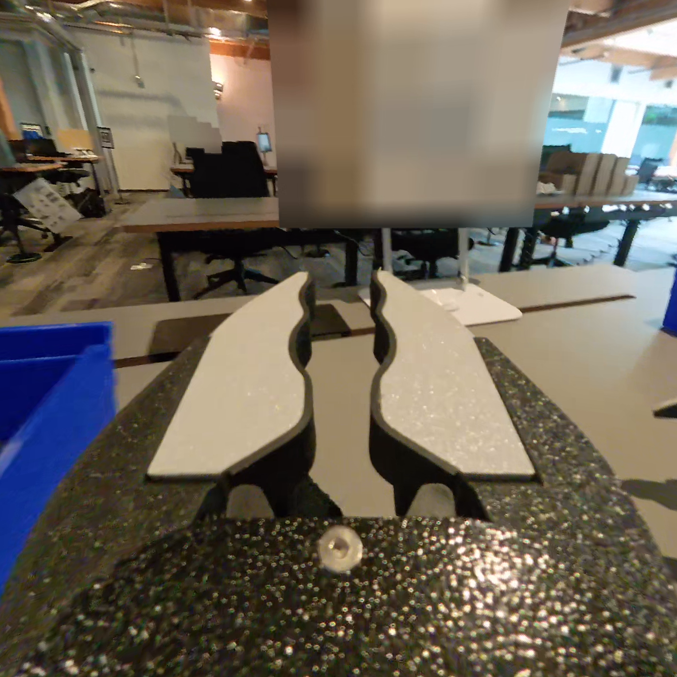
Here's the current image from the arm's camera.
**How far off is the surface at 489,424 from whoever took this picture? (Unit: centimetres) Answer in JSON.**
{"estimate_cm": 7.5}

**How far off is the surface at 640,200 from whoever took this picture? (Unit: centimetres) Answer in JSON.**
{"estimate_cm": 216.3}

**How far off is the surface at 558,285 from whoever took this picture? (Unit: centimetres) Answer in JSON.**
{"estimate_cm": 67.3}

**How far off is the surface at 166,351 from whoever took this picture? (Unit: centimetres) Answer in JSON.**
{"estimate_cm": 43.8}

